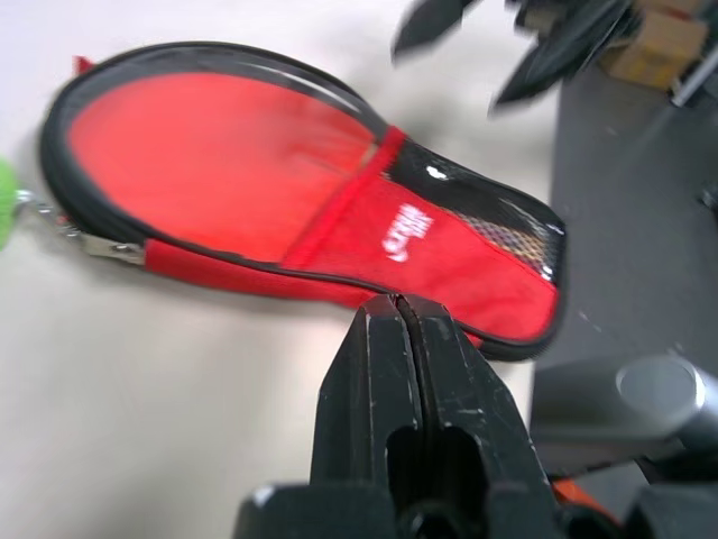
The spot at pixel (422, 97) farther than the spot at pixel (347, 238) by?
It's 4.1 in deeper.

Give an estimate of the distance between the spot at pixel (288, 328) and the spot at pixel (218, 313).
Best guess: 1.1 in.

Compute the depth of the spot at pixel (218, 313) in camera coordinates.
About 6.5 in from the camera.

What depth does the camera see the spot at pixel (288, 328) at?
About 6.7 in from the camera.

The spot at pixel (545, 273) or the spot at pixel (242, 330): which one is farther away from the camera?
The spot at pixel (545, 273) is deeper.

How far does the camera sit from the spot at pixel (334, 262)?
7.5 in, roughly.

Give an estimate of the distance between the spot at pixel (347, 238) and the spot at pixel (545, 273).
About 3.9 in apart.

what's the real distance the spot at pixel (334, 262) to the spot at pixel (242, 330)
Straight line: 1.9 in.

